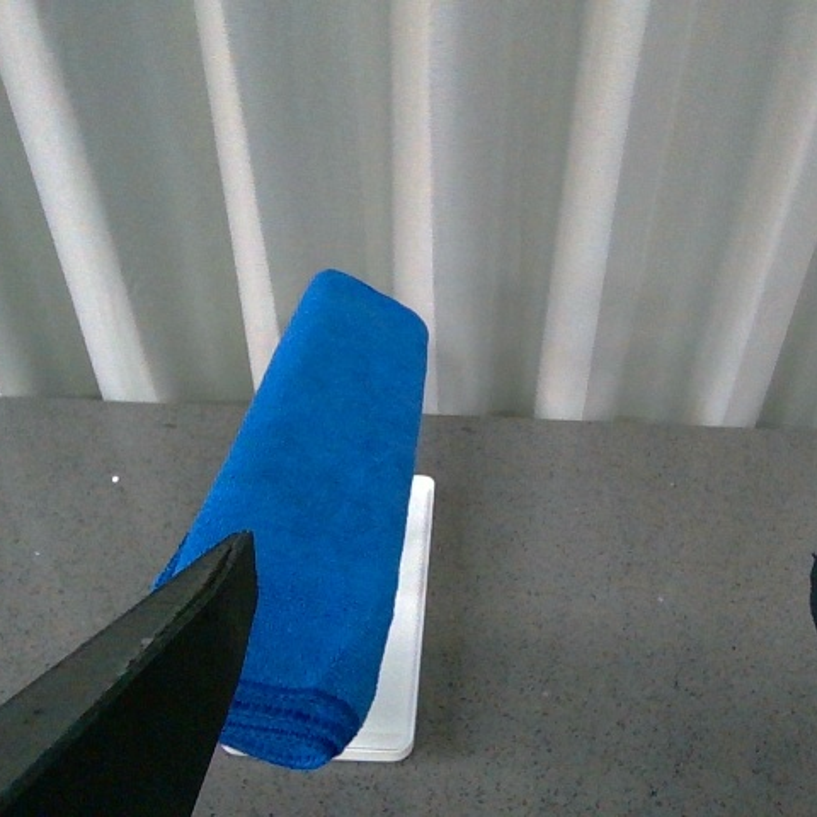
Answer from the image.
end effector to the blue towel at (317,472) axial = 18.9 cm
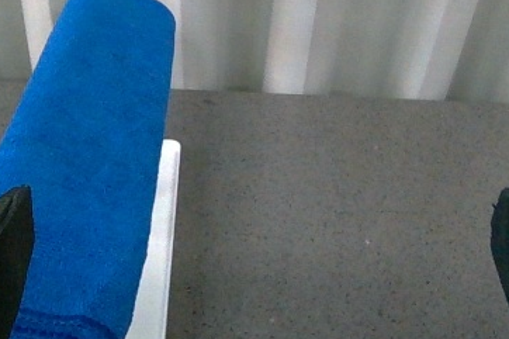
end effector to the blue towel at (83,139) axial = 16.3 cm
